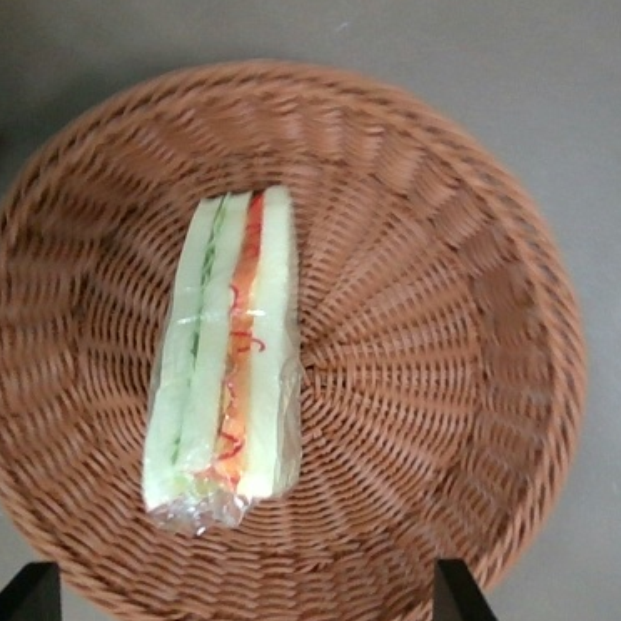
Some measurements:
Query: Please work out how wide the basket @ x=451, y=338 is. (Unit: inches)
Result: 11.2 in.
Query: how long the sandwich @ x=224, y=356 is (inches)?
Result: 5.9 in.
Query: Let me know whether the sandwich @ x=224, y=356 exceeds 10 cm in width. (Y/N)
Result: N.
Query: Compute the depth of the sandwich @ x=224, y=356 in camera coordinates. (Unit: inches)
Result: 10.7 in.
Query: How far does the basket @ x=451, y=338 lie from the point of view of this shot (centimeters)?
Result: 32.3 cm.
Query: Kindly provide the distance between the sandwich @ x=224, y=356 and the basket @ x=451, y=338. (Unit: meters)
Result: 0.116 m.
